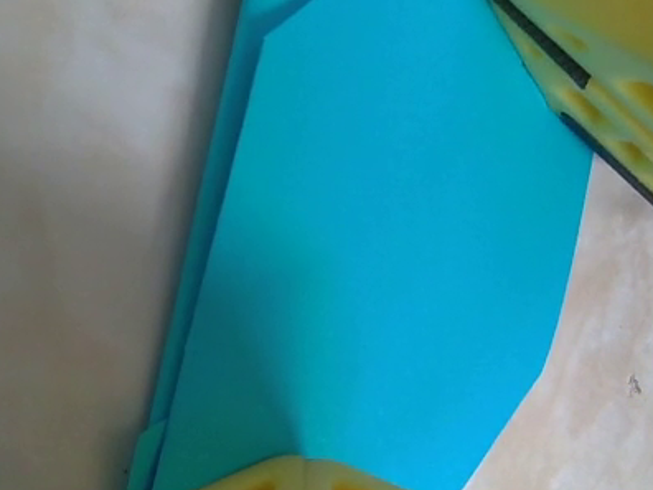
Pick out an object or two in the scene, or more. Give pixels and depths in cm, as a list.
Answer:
- paper [391, 235]: 9.3 cm

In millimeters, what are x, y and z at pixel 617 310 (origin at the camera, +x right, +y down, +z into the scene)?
(73, 17, 166)

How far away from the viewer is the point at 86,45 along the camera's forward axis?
6.2cm

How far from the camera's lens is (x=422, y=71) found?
0.090 metres

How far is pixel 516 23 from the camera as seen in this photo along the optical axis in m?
0.096

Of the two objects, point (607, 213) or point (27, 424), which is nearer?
point (27, 424)

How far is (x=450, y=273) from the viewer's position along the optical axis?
0.105 meters

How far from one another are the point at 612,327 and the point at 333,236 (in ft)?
0.362

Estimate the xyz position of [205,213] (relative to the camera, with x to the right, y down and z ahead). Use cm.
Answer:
(-1.4, -0.4, 7.3)

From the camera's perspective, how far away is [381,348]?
0.097 meters

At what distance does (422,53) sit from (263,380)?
0.048 meters

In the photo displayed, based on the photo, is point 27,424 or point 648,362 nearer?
point 27,424

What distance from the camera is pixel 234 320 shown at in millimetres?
77

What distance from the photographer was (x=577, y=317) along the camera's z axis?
0.150m

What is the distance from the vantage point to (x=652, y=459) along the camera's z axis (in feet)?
0.698

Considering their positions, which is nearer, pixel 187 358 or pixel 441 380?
pixel 187 358

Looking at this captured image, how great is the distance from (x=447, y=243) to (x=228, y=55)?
0.156 ft
